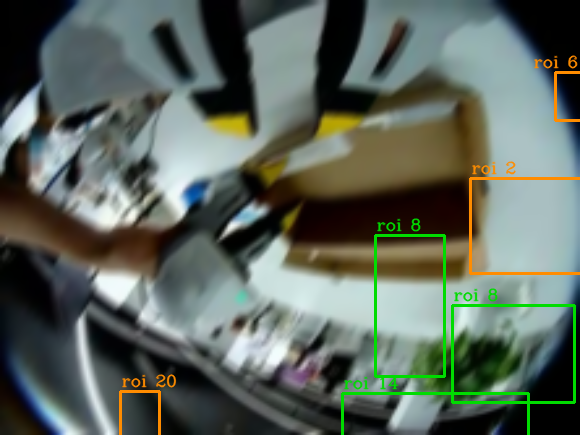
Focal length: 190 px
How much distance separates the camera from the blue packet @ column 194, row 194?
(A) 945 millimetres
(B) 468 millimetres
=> B
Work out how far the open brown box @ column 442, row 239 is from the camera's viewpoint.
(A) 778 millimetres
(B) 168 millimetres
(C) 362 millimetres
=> B
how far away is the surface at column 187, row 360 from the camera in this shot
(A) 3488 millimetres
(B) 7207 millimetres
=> A
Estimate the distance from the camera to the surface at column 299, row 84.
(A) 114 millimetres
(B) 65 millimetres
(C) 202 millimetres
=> C
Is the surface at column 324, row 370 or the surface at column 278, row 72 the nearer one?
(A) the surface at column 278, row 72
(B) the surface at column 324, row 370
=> A
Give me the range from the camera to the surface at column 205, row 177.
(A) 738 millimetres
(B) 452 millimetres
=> B
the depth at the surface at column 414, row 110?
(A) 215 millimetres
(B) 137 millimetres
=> B
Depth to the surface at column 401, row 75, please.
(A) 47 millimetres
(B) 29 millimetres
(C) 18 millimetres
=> A
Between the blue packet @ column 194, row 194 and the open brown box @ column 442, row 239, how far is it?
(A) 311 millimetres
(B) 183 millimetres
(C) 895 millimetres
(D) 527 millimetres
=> D
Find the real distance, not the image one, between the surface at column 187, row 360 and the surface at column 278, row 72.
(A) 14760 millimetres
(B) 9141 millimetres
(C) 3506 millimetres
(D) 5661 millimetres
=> D
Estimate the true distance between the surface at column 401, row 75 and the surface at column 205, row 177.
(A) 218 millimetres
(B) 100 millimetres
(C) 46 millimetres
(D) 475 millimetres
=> D
